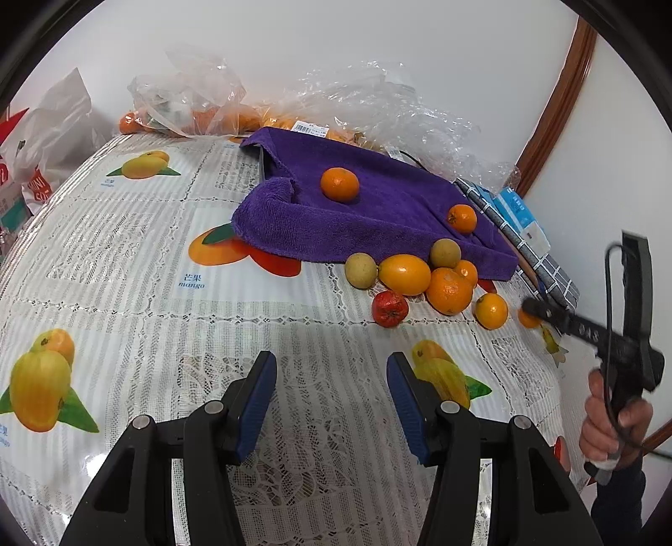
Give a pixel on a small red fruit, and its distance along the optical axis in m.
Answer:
(389, 310), 0.163 m

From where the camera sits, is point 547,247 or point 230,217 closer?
point 230,217

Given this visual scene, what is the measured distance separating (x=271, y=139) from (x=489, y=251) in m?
0.278

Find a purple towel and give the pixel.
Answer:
(357, 210)

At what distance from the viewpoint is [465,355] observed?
183mm

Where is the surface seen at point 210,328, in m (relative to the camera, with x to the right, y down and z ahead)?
(-0.066, 0.020, 0.129)

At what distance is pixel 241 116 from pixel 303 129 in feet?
0.355

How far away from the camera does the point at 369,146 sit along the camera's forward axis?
398mm

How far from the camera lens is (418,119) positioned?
431 mm

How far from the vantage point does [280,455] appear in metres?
0.097

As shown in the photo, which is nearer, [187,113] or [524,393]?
[524,393]

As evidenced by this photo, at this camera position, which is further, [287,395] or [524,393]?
[524,393]

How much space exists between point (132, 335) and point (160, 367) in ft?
0.086

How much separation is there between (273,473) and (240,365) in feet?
0.184

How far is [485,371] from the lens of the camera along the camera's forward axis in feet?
0.579

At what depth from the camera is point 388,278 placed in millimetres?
190

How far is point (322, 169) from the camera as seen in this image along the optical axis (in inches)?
12.12

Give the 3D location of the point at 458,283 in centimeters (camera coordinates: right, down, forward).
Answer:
(10.1, -0.6, 19.0)

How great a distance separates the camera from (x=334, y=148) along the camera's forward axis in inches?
12.71
